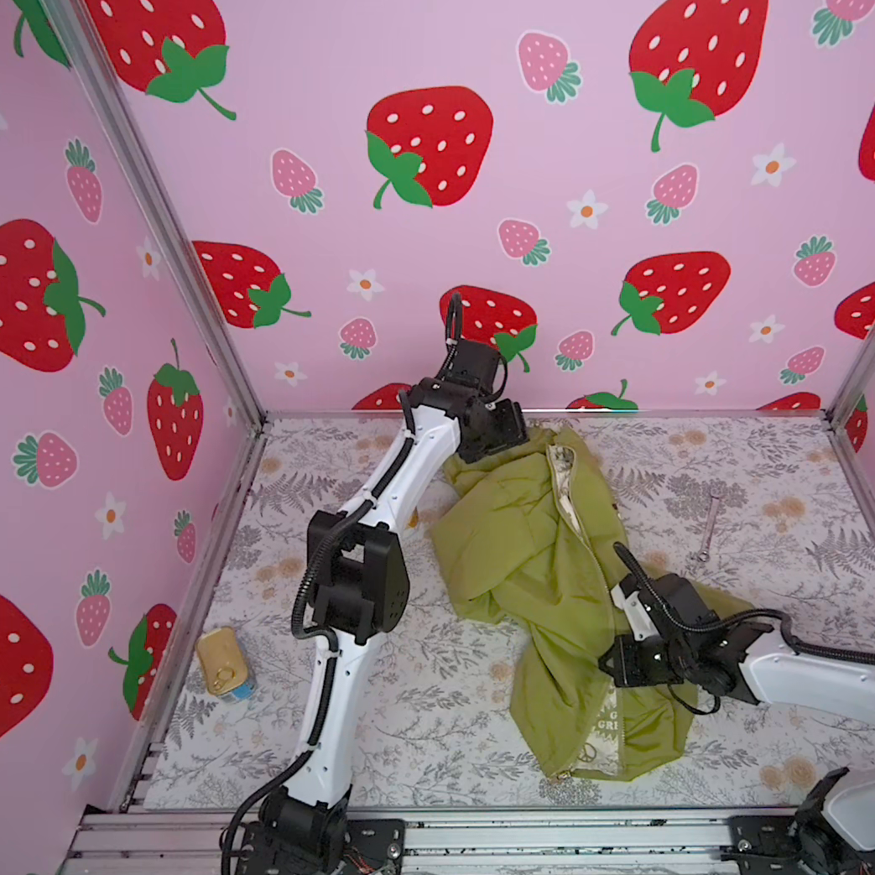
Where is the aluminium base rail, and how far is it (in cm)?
(768, 851), 75.1 cm
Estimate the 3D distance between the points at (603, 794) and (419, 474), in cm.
49.2
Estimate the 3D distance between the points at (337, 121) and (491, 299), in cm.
35.8
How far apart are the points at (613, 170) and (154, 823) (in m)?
1.10
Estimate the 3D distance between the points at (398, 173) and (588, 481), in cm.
55.3
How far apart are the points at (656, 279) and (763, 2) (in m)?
0.39
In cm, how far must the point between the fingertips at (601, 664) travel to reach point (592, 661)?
1.4
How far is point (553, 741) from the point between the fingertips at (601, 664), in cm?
12.9
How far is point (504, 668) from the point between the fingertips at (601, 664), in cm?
14.3
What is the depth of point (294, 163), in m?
0.89
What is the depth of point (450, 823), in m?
0.79
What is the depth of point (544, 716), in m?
0.84
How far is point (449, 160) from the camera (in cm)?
90.3
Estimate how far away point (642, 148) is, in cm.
88.5
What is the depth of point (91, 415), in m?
0.81
